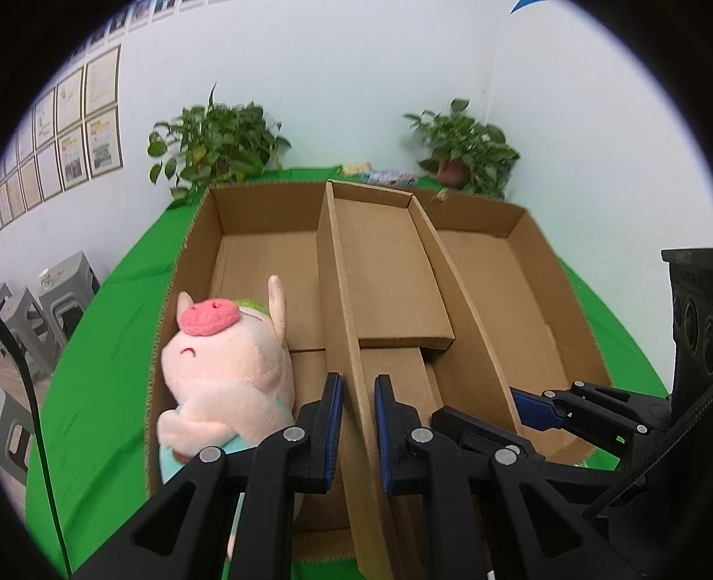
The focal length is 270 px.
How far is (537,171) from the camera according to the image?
0.683 metres

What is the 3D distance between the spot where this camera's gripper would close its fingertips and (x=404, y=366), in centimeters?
3.1

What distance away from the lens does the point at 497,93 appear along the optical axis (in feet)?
2.425

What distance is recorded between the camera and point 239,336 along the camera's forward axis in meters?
0.155

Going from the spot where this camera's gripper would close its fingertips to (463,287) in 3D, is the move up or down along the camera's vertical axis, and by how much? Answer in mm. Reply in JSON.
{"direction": "up", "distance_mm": 47}

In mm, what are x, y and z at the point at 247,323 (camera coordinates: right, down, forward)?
(-72, 10, 165)

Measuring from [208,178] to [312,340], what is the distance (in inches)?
26.59

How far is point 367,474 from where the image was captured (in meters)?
0.087

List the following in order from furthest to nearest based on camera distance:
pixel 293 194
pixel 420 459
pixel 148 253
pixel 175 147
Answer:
pixel 175 147 > pixel 148 253 > pixel 293 194 > pixel 420 459

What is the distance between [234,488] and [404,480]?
49mm

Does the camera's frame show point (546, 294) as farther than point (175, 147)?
No

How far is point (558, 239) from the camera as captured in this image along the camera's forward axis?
2.168ft

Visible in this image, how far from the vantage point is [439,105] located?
85.1 cm

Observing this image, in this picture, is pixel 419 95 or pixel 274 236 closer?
pixel 274 236

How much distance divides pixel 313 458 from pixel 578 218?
2.811 ft

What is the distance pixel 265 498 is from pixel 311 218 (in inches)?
12.65

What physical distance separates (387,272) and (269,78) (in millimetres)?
1038

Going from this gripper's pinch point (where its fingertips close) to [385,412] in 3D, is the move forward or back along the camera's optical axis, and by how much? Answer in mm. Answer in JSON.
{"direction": "back", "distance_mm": 40}

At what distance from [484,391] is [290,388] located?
12.6 cm

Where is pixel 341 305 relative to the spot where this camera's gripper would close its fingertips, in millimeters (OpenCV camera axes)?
(-9, -36, 2)

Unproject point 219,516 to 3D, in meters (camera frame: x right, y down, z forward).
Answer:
(-0.036, 0.054, 0.048)

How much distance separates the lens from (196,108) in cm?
64.6

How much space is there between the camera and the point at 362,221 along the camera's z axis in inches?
7.74

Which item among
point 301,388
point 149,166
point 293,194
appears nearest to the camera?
point 301,388

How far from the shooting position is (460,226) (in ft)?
1.226

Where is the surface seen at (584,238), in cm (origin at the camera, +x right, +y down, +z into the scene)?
(62.4, -19.3, 55.7)
